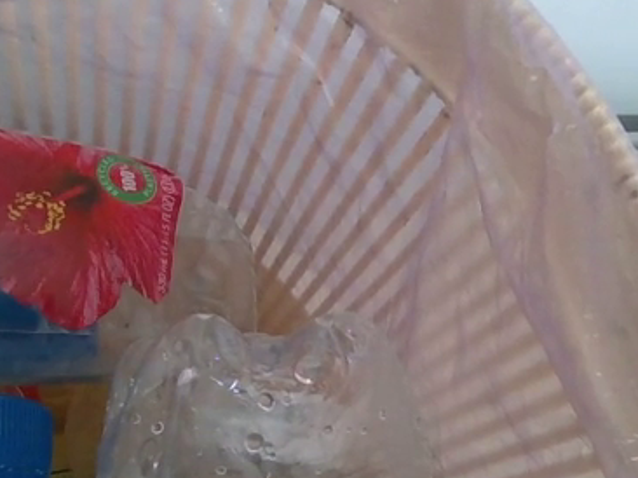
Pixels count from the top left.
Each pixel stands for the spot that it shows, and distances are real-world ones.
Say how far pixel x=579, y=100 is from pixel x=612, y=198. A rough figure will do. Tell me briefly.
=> 14 mm
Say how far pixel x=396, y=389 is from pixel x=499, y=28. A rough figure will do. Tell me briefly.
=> 75 mm
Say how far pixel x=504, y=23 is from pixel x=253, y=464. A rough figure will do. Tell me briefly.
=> 87 mm
